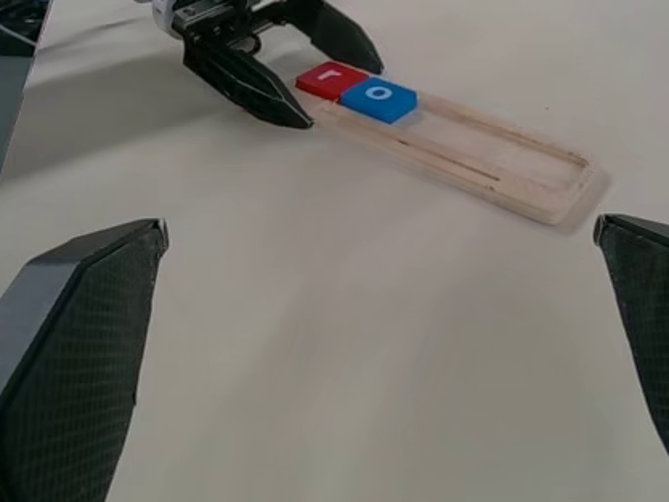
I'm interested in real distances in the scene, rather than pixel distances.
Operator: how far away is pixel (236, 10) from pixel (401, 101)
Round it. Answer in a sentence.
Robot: The 3D distance between pixel (401, 101) and pixel (236, 10) comes to 10 cm.
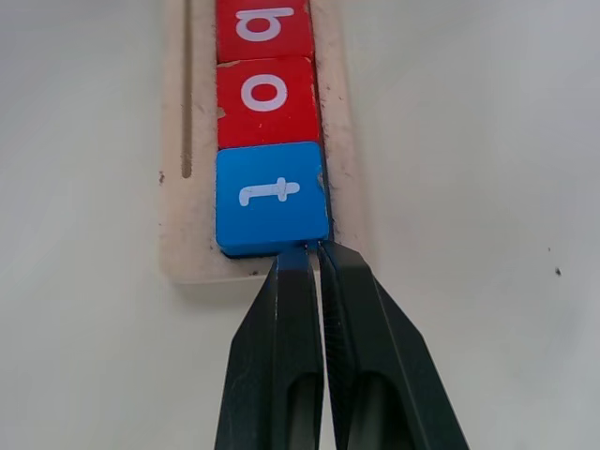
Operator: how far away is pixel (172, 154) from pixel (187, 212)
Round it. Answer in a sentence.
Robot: The 3D distance between pixel (187, 212) and pixel (172, 154) comes to 2 cm.
